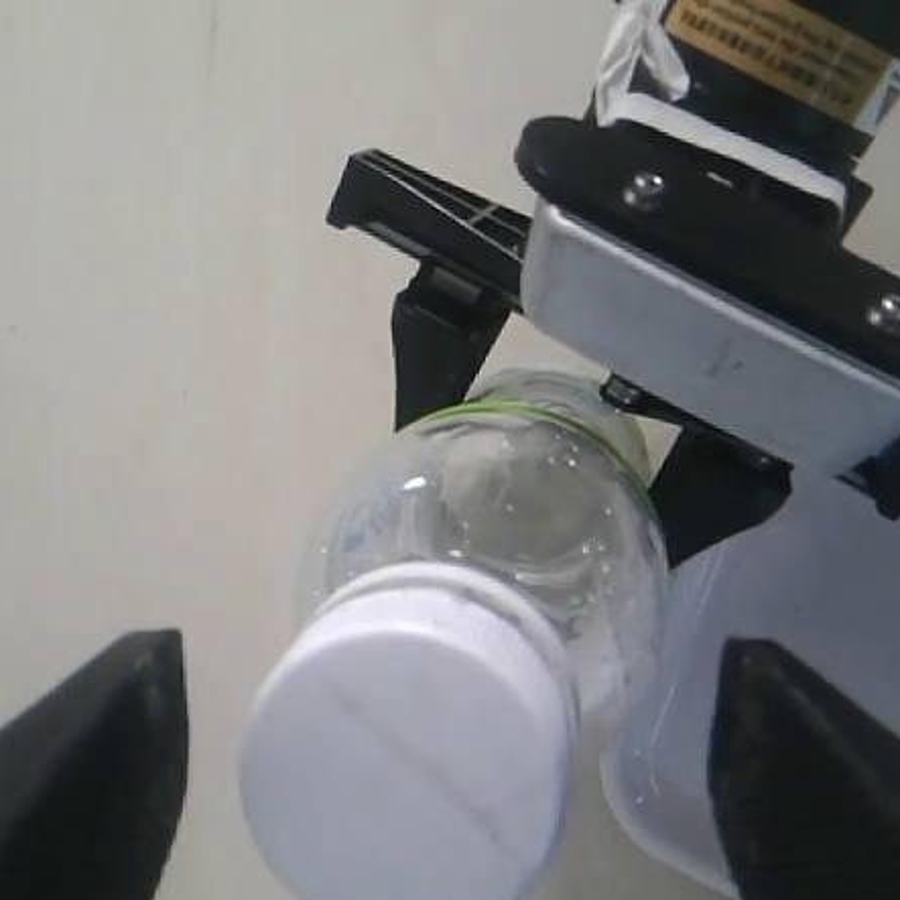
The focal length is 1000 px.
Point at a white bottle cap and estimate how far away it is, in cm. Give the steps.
Position in the image: (405, 760)
Endpoints: (253, 719), (566, 781)
Apparent size = sqrt((566 - 253)**2 + (781 - 719)**2) = 319 px
Real size ~ 3.3 cm
Distance = focal length * real size / apparent size = 1000 * 3.3 / 319 = 10.3 cm
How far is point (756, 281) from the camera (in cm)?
15.1
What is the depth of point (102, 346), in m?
0.432
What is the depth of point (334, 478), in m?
0.385
